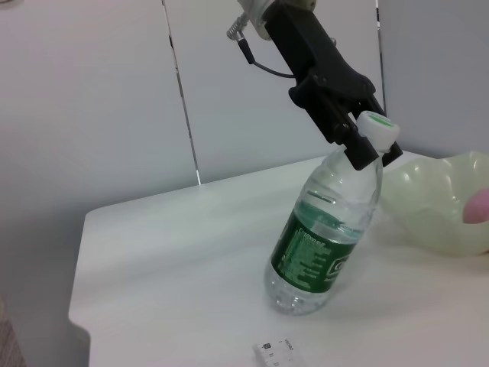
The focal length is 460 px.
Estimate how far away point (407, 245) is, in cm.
50.3
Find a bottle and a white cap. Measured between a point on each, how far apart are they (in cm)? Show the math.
Bottle: at (330, 218), depth ≈ 35.8 cm
White cap: at (374, 125), depth ≈ 35.1 cm
Offset across the image ≈ 7.7 cm
Depth offset = 35.8 − 35.1 = 0.7 cm
Distance = √(offset across the image² + depth offset²) = √(7.7² + 0.7²) = 7.7 cm
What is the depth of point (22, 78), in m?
0.775
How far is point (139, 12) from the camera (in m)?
0.794
